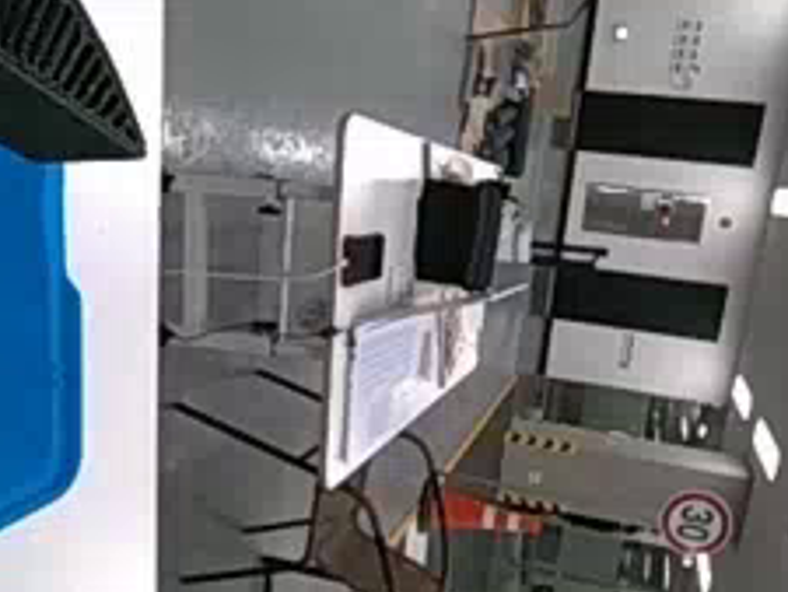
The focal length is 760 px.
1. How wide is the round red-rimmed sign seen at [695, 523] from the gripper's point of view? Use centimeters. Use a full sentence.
The round red-rimmed sign seen at [695, 523] is approximately 48.5 cm in width.
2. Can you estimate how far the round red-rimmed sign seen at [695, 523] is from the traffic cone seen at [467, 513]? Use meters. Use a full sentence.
A straight line from the traffic cone seen at [467, 513] to the round red-rimmed sign seen at [695, 523] would be 1.487 m long.
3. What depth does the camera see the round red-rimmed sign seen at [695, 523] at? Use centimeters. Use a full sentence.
The round red-rimmed sign seen at [695, 523] is at a depth of 493.0 cm.
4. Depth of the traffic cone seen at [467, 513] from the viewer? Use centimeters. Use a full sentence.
The distance between the lens and the traffic cone seen at [467, 513] is 490.5 cm.
